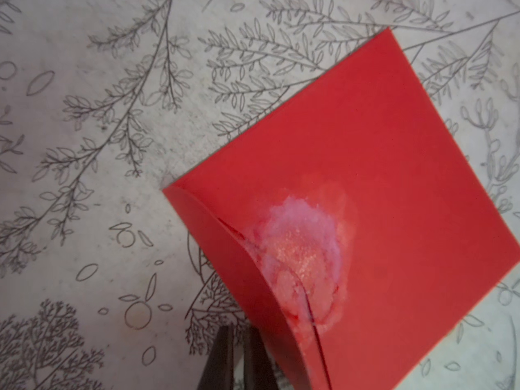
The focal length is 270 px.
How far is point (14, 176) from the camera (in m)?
0.09
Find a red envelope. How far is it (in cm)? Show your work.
Location: (339, 214)
Endpoints: (275, 110), (432, 347)
Span in the image = √((432 − 275)² + (347 − 110)²) = 284 px
True span ≈ 10.9 cm
Depth = focal length × true span / span in the image = 270 × 10.9 / 284 = 10.4 cm
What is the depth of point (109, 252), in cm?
9.5
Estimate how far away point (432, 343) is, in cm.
11.0
